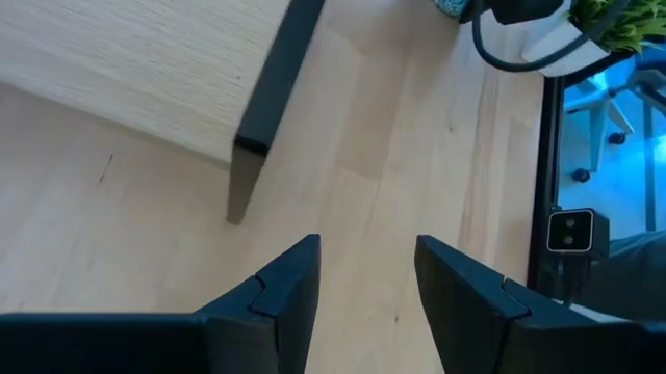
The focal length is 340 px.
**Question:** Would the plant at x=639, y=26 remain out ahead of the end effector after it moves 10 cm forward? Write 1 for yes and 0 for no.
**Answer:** 1

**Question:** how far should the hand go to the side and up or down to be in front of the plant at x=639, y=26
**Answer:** 28 cm to the right, 9 cm up

